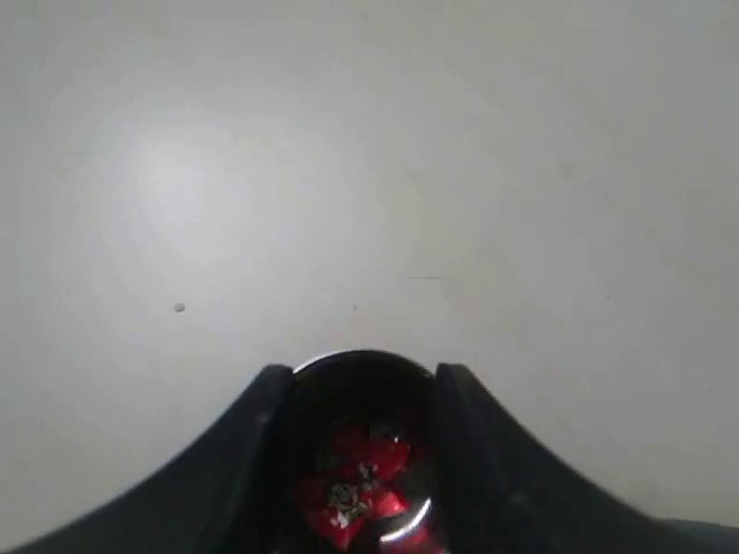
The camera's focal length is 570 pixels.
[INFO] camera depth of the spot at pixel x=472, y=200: 26.7 cm.
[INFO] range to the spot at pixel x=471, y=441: 8.7 cm.
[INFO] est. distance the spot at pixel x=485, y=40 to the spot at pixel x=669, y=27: 9.3 cm.
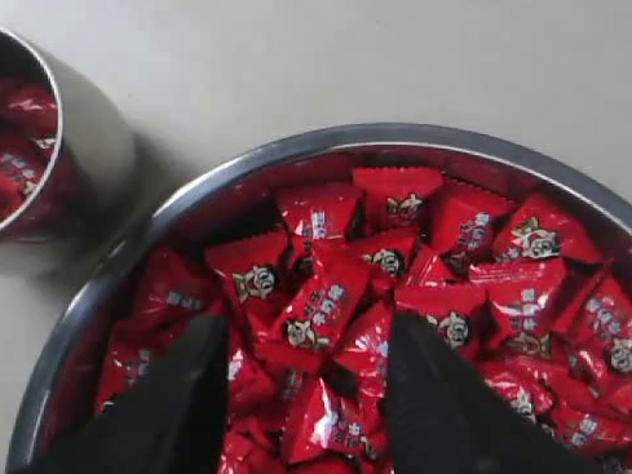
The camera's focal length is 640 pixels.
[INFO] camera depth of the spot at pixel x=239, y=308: 21.9 cm.
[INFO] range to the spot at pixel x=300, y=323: 20.6 cm.
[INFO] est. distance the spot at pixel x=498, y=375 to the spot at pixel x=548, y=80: 11.3 cm.
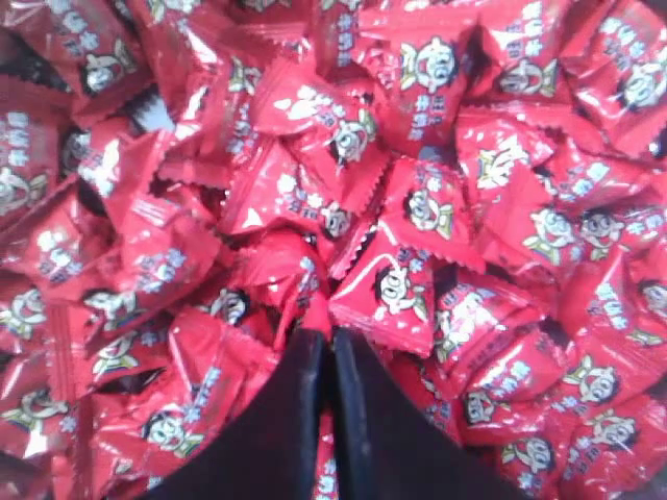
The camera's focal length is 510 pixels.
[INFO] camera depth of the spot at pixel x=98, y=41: 12.4 cm.
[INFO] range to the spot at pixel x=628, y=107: 13.2 cm.
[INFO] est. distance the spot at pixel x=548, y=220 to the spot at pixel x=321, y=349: 7.0 cm.
